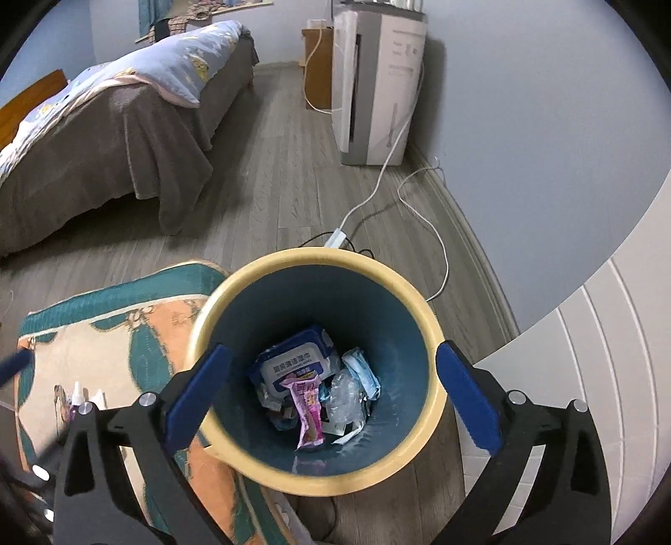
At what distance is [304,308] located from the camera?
0.354 meters

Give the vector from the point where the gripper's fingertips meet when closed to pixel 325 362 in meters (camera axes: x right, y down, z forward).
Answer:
(-0.011, 0.098, 0.250)

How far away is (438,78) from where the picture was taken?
1.895 feet

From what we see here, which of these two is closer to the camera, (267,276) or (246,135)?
(267,276)

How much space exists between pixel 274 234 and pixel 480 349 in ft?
1.923

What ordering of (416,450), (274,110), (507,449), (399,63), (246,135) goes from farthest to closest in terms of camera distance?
(274,110) → (246,135) → (399,63) → (416,450) → (507,449)

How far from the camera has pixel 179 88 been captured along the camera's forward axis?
0.457 meters

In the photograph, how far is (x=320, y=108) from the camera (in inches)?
48.82

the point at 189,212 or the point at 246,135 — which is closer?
the point at 189,212

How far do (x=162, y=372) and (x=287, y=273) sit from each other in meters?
0.192

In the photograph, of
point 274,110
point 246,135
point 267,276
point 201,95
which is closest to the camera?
point 267,276

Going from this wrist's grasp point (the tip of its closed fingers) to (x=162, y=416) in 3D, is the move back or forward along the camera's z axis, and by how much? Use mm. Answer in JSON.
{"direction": "back", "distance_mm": 72}

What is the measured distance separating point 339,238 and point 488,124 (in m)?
0.459

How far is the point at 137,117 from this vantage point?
0.402 metres

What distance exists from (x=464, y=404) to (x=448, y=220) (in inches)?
27.70

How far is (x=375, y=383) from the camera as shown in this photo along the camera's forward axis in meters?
0.377

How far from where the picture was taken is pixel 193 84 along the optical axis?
53.4 centimetres

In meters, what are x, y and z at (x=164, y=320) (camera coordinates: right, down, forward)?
(-0.205, 0.057, 0.264)

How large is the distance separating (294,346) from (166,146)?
0.614 m

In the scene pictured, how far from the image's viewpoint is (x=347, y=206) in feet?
2.443

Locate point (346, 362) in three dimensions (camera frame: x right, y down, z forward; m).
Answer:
(0.023, 0.139, 0.390)

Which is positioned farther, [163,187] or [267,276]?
[163,187]

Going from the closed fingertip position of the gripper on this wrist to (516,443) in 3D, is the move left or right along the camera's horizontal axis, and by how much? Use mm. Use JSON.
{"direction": "right", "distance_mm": 48}

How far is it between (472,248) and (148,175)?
872 millimetres

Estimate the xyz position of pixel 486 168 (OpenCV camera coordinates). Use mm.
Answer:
(367, -251, 495)

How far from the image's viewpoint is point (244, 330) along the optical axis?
12.05 inches

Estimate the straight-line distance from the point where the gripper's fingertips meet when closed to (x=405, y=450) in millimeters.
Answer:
140
